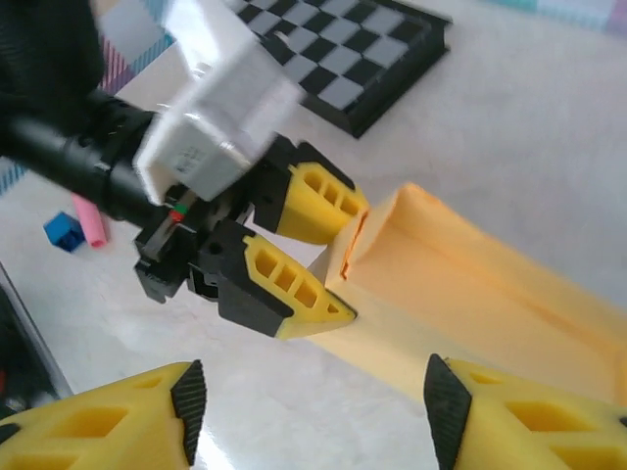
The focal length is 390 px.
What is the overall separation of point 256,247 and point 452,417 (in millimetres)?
107

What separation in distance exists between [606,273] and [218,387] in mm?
372

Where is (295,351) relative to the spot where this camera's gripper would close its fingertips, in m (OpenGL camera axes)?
(-0.015, -0.077, -0.282)

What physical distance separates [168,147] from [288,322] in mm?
86

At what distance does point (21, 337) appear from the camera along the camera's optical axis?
0.458 meters

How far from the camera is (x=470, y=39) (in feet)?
1.624

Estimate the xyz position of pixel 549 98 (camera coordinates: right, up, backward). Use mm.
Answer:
(269, 155, -427)

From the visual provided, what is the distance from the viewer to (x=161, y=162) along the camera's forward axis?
136mm

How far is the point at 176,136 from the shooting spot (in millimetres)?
120

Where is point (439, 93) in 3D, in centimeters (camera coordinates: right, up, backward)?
(16.0, 17.5, -46.9)

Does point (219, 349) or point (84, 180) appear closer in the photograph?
point (84, 180)

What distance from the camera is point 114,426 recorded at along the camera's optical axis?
0.070m

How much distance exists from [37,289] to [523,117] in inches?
24.83

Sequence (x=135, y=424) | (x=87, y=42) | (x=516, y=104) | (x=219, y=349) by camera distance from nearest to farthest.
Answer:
(x=135, y=424)
(x=87, y=42)
(x=219, y=349)
(x=516, y=104)

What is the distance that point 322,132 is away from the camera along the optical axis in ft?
1.604

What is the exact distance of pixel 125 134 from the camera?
0.178 metres

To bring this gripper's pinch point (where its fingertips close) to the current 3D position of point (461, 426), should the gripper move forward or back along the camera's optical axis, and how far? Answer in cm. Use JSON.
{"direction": "back", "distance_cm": 2.0}

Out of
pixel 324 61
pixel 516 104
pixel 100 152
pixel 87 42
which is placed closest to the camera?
pixel 87 42

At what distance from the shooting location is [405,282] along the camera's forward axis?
16.4 centimetres

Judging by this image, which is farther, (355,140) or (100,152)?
(355,140)

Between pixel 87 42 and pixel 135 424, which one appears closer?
pixel 135 424

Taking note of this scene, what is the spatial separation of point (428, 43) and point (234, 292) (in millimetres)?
429

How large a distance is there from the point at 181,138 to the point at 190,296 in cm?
34.1

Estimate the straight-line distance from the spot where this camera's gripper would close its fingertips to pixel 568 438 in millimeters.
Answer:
52

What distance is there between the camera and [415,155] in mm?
438

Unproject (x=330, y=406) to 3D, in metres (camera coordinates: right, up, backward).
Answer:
(0.020, -0.154, -0.345)

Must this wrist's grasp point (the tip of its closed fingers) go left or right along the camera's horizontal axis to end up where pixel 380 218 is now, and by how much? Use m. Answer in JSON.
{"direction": "right", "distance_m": 0.028}
